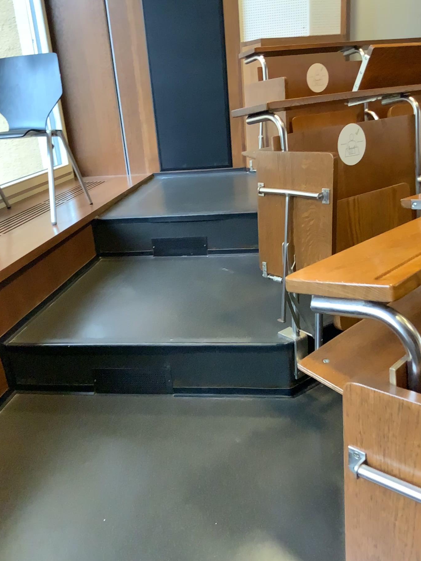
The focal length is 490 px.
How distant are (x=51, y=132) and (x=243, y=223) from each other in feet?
3.60

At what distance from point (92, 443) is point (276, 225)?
0.92 metres

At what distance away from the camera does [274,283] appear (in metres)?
2.01

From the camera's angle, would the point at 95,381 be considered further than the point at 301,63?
No

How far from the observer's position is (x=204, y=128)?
3698 millimetres

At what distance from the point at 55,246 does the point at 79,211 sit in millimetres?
528

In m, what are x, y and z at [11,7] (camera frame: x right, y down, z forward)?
(-1.44, -1.97, 3.52)

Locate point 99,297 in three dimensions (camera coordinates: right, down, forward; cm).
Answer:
(-50, 8, 221)

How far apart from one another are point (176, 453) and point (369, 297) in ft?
3.46

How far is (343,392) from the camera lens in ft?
2.27

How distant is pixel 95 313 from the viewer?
2052 mm

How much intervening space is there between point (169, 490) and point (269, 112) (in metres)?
1.67

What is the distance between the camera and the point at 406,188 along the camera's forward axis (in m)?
1.83

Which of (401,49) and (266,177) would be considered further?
(401,49)

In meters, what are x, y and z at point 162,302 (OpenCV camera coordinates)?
(-0.21, 0.09, 2.11)

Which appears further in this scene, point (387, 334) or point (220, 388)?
point (220, 388)

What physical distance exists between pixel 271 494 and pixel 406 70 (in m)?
1.63

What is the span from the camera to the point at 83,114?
149 inches

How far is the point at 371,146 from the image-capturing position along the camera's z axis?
182 cm

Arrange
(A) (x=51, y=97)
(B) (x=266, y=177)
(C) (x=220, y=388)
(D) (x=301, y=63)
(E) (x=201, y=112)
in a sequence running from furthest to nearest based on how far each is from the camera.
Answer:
(E) (x=201, y=112), (D) (x=301, y=63), (A) (x=51, y=97), (C) (x=220, y=388), (B) (x=266, y=177)

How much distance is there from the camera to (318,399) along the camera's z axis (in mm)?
1742

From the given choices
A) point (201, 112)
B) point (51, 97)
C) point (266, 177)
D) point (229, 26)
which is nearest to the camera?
point (266, 177)

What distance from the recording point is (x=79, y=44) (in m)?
3.59
